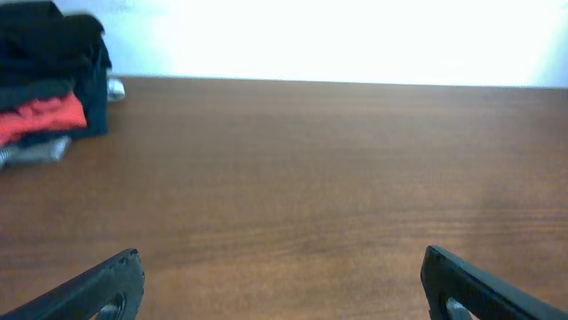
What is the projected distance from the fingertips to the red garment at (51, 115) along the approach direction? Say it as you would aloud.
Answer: Ten inches
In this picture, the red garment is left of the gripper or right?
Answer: Left
